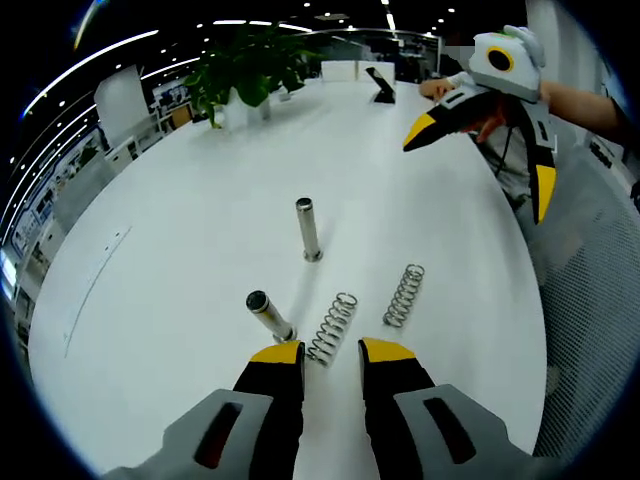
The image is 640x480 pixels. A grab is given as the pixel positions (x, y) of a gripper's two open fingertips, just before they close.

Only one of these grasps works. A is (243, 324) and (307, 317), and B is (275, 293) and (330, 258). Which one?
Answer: A

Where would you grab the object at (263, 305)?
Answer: [[251, 338], [294, 304]]

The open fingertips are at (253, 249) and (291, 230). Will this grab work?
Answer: No

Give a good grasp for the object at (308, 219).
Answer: [[286, 222], [334, 245]]

